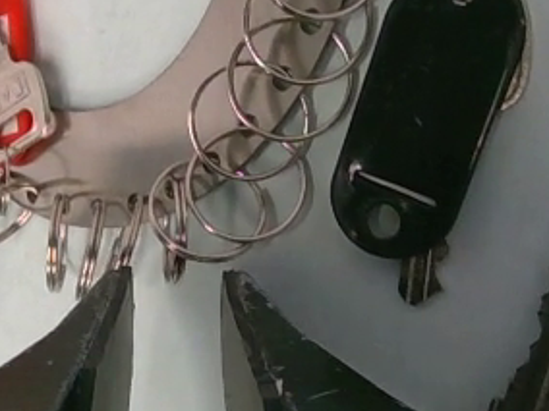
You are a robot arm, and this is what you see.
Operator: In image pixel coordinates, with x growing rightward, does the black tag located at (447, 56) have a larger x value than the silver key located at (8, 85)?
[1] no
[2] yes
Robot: [2] yes
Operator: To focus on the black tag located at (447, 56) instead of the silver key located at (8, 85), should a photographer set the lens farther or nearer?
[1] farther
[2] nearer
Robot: [2] nearer
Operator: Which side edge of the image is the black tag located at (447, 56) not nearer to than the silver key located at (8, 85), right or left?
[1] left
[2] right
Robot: [1] left
